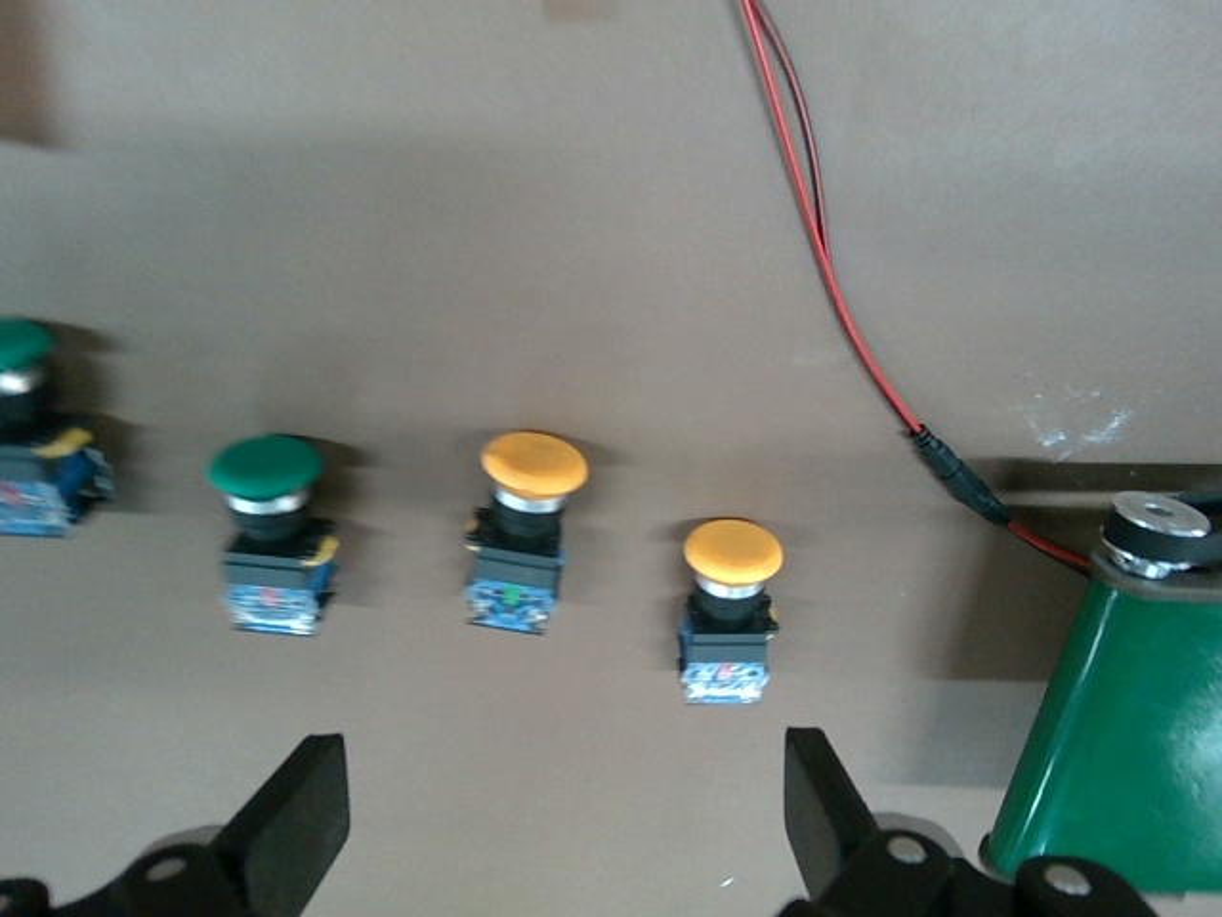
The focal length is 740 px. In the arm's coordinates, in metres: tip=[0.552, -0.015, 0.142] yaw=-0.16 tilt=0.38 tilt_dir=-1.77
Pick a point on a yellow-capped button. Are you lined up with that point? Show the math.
Yellow-capped button: at (537, 467)
Spot straight below the gripper: (594, 451)
Gap right in the image: about -0.019 m
Gap up in the image: about 0.006 m, ignoring height (the point only appears below the landing spot because of the viewpoint)
Image right, in the arm's axes = (cos(yaw), sin(yaw)) = (cos(-0.16), sin(-0.16)) = (0.987, -0.159)
Image up, in the arm's axes = (-sin(yaw), cos(yaw)) = (0.159, 0.987)
Move = gap right * image right + gap up * image up = -0.019 * (0.987, -0.159) + 0.006 * (0.159, 0.987) = (-0.018, 0.009) m
New position = tip + move = (0.552, -0.015) + (-0.018, 0.009) = (0.534, -0.006) m
Distance to move = sqrt((-0.018)^2 + 0.009^2) = 0.02012 m
Lined up (within 0.02 m)? 0.02012 >= 0.02, so no
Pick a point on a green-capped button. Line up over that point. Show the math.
Green-capped button: at (264, 467)
Spot straight below the gripper: (594, 451)
Gap right in the image: about -0.123 m
Gap up in the image: about 0.007 m, ignoring height (the point only appears below the landing spot because of the viewpoint)
Image right, in the arm's axes = (cos(yaw), sin(yaw)) = (cos(-0.16), sin(-0.16)) = (0.987, -0.159)
Image up, in the arm's axes = (-sin(yaw), cos(yaw)) = (0.159, 0.987)
Move = gap right * image right + gap up * image up = -0.123 * (0.987, -0.159) + 0.007 * (0.159, 0.987) = (-0.120, 0.026) m
New position = tip + move = (0.552, -0.015) + (-0.120, 0.026) = (0.432, 0.011) m
Distance to move = sqrt((-0.120)^2 + 0.026^2) = 0.123 m
Lined up before moving (within 0.02 m)? 0.123 >= 0.02, so no
